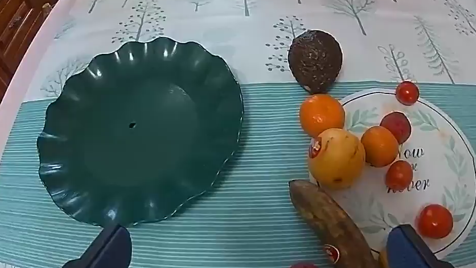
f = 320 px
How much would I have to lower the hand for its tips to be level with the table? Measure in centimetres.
15.2 cm.
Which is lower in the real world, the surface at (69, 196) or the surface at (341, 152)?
The surface at (69, 196).
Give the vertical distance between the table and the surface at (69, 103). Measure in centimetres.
1.8 cm.
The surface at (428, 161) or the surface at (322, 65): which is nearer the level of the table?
The surface at (428, 161).
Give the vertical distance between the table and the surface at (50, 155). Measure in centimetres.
2.0 cm.
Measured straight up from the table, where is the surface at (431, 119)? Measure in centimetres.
0.0 cm.
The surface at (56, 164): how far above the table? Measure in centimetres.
1.7 cm.
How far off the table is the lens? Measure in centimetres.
28.1 cm.
